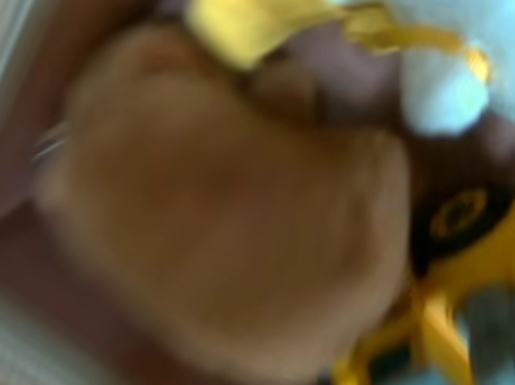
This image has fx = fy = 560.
To fit around the brown plush located at (225, 206), the fingers should spread 10.3 cm.
The range from the camera to the brown plush located at (225, 206) is 13.2 cm.
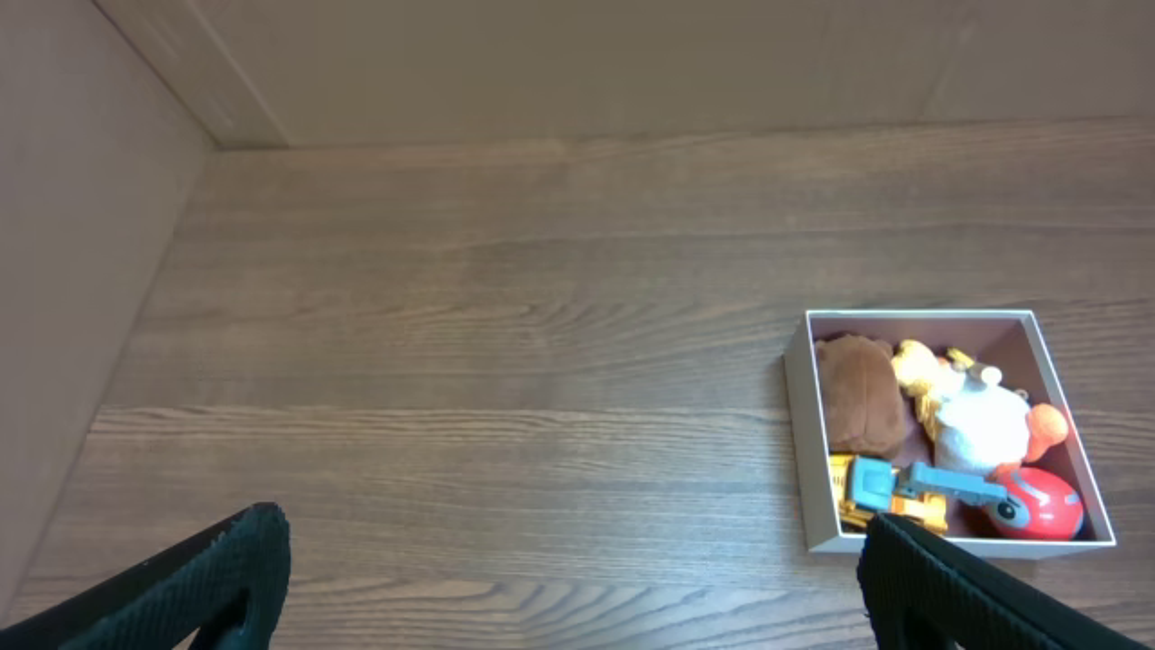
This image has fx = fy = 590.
The range from the camera to the brown plush is 47.9 cm.
